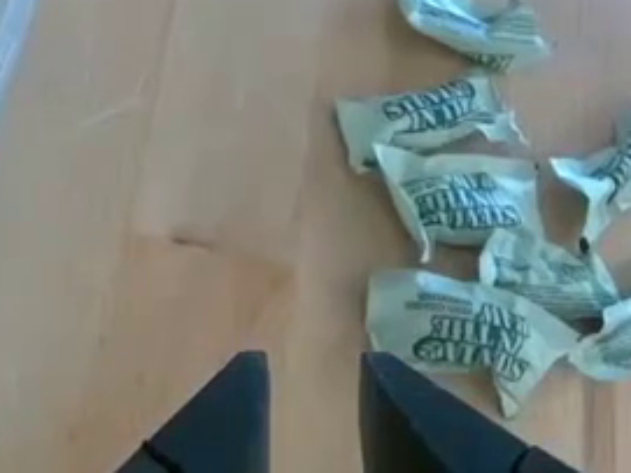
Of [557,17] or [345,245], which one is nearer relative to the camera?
[345,245]

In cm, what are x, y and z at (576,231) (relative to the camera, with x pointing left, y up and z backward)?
(-7.5, 0.1, -22.7)

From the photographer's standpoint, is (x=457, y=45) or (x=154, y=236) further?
(x=457, y=45)

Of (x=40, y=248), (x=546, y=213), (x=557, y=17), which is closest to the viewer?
(x=40, y=248)

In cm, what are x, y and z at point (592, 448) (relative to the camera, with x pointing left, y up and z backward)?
(-7.6, -5.8, -21.2)

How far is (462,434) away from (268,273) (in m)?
0.118

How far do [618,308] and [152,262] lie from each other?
127 mm

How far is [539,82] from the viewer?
0.796ft

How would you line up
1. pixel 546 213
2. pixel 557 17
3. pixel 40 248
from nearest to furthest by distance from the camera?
pixel 40 248 < pixel 546 213 < pixel 557 17

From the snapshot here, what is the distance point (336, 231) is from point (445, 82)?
60mm

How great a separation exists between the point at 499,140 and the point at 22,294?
0.140 m

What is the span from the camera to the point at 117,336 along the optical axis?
176 millimetres

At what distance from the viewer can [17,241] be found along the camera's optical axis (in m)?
0.175

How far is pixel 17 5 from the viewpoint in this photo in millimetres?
135

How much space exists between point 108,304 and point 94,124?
1.82 inches

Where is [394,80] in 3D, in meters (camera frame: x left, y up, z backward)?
(-0.022, 0.045, -0.224)

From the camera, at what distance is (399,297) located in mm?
195

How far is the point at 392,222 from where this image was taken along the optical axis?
21.0cm

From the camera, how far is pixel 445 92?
0.716 ft

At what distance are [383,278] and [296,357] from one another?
30 mm

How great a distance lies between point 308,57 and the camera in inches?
8.53

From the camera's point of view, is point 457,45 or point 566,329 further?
point 457,45

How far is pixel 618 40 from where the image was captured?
0.259 meters
